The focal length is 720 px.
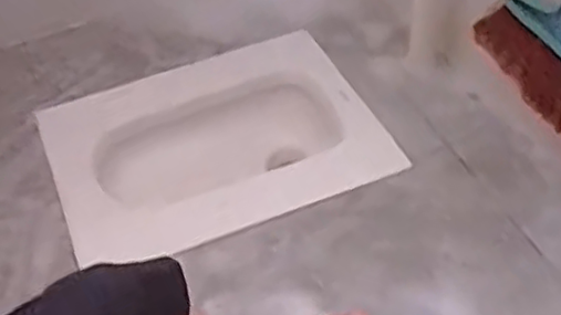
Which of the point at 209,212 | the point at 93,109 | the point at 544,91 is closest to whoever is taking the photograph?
the point at 544,91

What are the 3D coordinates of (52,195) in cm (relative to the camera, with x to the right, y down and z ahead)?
(-36.5, 6.0, 115.2)

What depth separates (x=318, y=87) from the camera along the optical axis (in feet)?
4.451

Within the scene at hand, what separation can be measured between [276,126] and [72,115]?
382mm

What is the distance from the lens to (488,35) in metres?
1.161

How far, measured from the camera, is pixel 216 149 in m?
1.388

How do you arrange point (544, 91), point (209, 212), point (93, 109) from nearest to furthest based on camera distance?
1. point (544, 91)
2. point (209, 212)
3. point (93, 109)

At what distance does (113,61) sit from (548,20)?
2.884 ft

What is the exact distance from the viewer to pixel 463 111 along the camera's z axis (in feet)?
3.978

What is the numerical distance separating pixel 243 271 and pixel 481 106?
485 millimetres

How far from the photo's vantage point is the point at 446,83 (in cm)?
121.9

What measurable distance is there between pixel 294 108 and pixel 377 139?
0.719ft

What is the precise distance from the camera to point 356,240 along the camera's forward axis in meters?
1.107

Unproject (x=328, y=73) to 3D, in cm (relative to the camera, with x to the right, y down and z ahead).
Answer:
(8.9, -15.7, 133.6)

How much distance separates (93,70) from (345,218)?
0.652 metres

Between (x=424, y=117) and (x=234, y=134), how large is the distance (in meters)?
0.374

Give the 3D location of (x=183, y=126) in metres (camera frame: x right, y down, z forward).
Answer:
(-0.187, -0.060, 1.375)

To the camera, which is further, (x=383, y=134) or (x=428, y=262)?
(x=383, y=134)

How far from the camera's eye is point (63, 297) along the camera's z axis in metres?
0.491

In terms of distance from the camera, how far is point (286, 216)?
115.5 cm

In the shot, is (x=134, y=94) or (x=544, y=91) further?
(x=134, y=94)

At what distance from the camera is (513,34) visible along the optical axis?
3.593 feet
